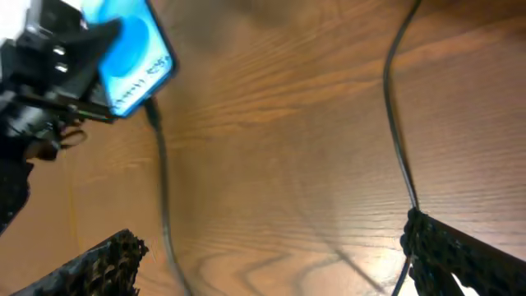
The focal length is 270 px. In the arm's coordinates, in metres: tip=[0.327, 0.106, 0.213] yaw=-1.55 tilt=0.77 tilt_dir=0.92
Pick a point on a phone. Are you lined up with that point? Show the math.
Phone: at (135, 49)
Where the gripper would land if lowered vertically: (394, 184)
Offset right in the image: about -0.158 m
Offset up in the image: about 0.118 m
Image right, in the arm's axes = (cos(yaw), sin(yaw)) = (cos(-1.55), sin(-1.55)) = (0.021, -1.000)
Image up, in the arm's axes = (-sin(yaw), cos(yaw)) = (1.000, 0.021)
Move = offset right * image right + offset up * image up = -0.158 * (0.021, -1.000) + 0.118 * (1.000, 0.021) = (0.115, 0.160) m
New position = tip + move = (0.327, 0.106) + (0.115, 0.160) = (0.442, 0.266) m
Length of the move = sqrt(0.115^2 + 0.160^2) = 0.197 m
Lined up (within 0.02 m)? 0.197 >= 0.02, so no
